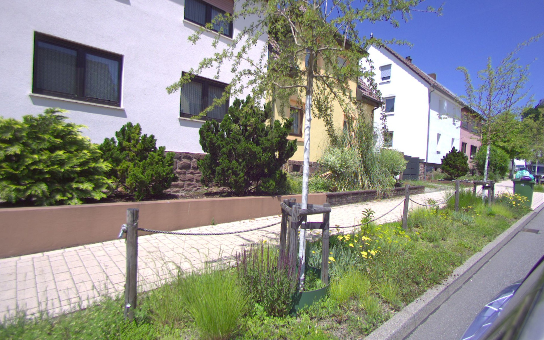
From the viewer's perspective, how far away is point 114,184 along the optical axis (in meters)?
5.58

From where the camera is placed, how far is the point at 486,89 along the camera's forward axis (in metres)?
8.52

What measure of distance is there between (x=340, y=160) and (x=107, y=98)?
7358 millimetres

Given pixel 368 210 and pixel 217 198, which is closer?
pixel 217 198

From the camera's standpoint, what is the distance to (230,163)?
634 centimetres

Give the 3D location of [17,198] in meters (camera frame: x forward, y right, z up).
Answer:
(4.83, -4.31, -0.53)

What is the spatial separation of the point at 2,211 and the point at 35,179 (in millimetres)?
929

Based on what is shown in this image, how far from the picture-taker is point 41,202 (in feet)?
14.3

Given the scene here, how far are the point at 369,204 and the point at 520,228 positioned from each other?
3697mm

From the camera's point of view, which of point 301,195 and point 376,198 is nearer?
point 301,195

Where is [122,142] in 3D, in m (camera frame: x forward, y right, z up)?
(5.78, -3.00, 0.48)

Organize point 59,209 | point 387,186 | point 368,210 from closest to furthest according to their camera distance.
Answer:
point 59,209
point 368,210
point 387,186

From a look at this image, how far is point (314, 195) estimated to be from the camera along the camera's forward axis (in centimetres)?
792

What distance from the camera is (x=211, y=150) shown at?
6592 mm

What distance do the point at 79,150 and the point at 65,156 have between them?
0.43 metres

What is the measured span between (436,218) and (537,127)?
1822 centimetres

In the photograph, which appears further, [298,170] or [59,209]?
[298,170]

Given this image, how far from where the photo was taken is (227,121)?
6.98m

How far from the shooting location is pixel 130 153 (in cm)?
570

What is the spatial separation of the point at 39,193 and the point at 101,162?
1.19 meters

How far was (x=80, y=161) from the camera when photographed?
4.84m

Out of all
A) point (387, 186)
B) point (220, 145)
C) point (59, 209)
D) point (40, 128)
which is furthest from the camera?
point (387, 186)

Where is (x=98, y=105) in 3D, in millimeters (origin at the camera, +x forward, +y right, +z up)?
(6854, -4145, 1444)
